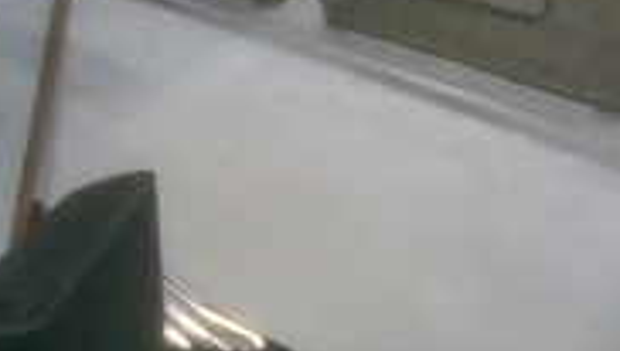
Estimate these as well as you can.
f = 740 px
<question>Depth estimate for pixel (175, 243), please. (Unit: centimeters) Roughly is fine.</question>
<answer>26 centimeters</answer>
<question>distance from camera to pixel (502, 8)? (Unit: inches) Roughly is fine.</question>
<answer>11 inches</answer>
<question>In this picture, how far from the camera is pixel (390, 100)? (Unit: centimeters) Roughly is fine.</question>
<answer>29 centimeters</answer>
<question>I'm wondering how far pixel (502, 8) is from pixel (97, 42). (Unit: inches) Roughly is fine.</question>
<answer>8 inches</answer>
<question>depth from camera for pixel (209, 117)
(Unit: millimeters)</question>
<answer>305 millimeters</answer>
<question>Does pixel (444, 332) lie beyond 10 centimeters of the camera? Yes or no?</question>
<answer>Yes</answer>
